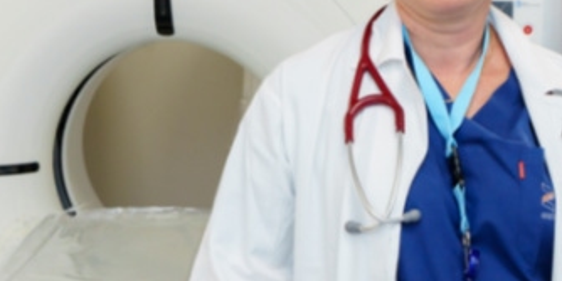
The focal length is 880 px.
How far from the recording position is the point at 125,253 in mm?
1781

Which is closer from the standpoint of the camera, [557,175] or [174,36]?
[557,175]

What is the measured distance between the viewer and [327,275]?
0.90 metres

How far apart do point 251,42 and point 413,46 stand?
0.83 meters

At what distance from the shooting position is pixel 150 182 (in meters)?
3.39

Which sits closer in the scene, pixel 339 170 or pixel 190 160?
pixel 339 170

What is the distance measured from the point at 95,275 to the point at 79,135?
0.74 meters

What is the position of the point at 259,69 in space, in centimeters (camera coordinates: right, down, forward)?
(-4, -14, 180)

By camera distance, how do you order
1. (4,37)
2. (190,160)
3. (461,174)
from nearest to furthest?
(461,174)
(4,37)
(190,160)

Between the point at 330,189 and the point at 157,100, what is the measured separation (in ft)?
8.20

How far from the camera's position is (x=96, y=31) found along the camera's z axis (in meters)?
1.77

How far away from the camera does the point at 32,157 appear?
187 centimetres

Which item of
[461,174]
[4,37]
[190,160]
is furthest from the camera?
[190,160]

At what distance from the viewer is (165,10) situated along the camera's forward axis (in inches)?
68.7

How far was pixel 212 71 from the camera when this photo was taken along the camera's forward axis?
3.31 meters

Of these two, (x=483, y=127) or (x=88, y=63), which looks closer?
(x=483, y=127)

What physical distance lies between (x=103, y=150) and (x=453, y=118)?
2.59m

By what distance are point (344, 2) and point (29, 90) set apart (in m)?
0.66

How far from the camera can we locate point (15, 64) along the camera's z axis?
175 cm

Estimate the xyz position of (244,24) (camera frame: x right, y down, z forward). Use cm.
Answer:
(-7, -23, 174)

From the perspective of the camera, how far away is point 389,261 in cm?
86

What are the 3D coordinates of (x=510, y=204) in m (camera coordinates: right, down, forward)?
(0.23, 0.06, 0.88)

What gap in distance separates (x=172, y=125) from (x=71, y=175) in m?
1.14
